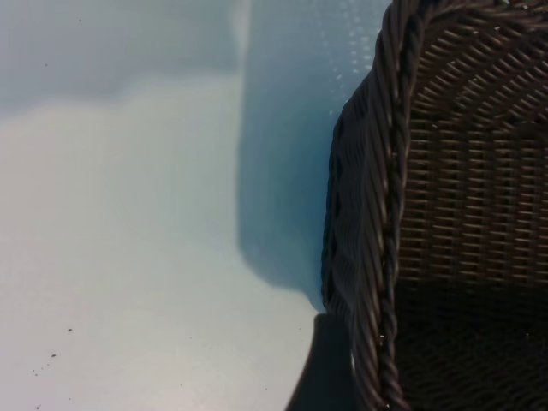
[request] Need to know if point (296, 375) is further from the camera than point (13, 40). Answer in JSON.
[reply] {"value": true}
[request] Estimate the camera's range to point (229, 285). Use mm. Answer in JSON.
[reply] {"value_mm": 262}
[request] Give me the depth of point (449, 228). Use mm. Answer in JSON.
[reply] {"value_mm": 297}
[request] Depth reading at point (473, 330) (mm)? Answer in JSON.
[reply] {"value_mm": 293}
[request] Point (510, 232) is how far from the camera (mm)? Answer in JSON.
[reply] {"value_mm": 307}
